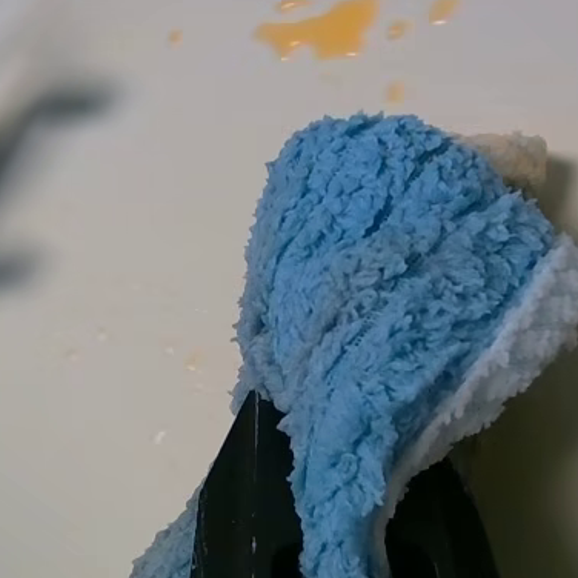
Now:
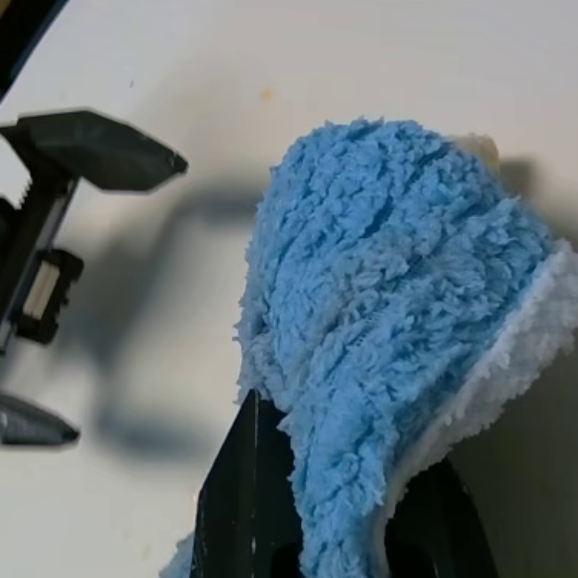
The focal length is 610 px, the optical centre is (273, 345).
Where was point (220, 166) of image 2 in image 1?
[41, 64]
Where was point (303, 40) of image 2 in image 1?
out of view
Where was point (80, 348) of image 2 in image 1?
out of view
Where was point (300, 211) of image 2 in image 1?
on the gripper
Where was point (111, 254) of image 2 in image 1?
out of view
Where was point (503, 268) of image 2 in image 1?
on the gripper
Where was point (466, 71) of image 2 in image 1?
out of view
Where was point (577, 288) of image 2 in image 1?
on the gripper
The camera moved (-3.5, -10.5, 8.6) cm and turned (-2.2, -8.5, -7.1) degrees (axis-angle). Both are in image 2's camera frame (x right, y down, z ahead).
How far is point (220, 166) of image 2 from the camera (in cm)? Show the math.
Match in image 1: (41, 64)
Lens distortion: small
With the camera's turn undone = (41, 64) rotated by (2.2, 8.5, 7.1) degrees = (173, 26)
Shift in y = 26 − 166 = -140 px
Pixels from centre = 26 − 345 = -319 px
Depth = (focal length × move down − pixels from centre × move ahead) / shift = (610 × (-10.5) − (-319) × 8.6) / (-140) = (-6405 − (-2743.4)) / (-140) = -3661.6 / (-140) = 26.2 cm
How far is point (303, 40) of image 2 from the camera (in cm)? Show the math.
Match in image 1: out of view, so can't triangulate
Estimated depth ≈ 24.5 cm
